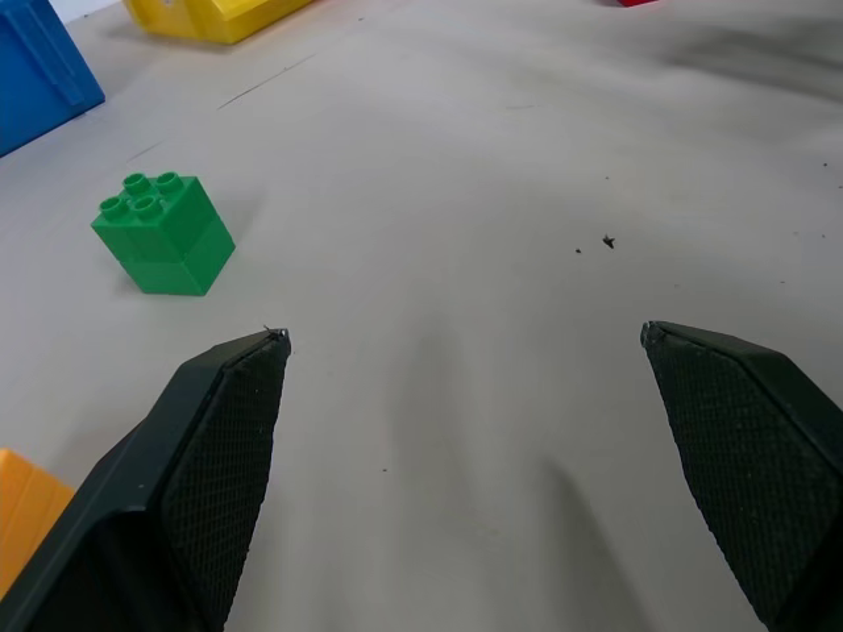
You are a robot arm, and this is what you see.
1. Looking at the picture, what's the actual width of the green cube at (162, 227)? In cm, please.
4.2 cm
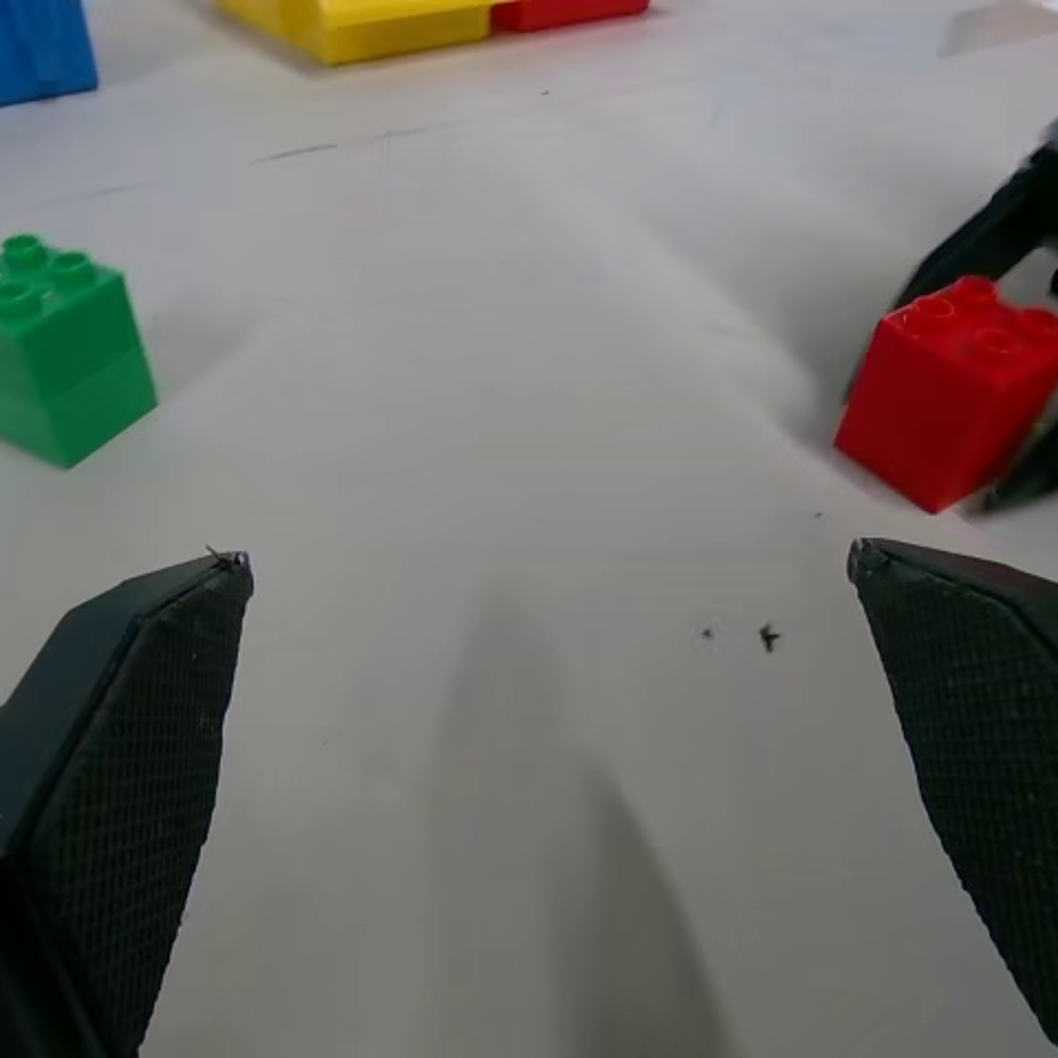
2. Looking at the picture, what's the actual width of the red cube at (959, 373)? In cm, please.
3.9 cm
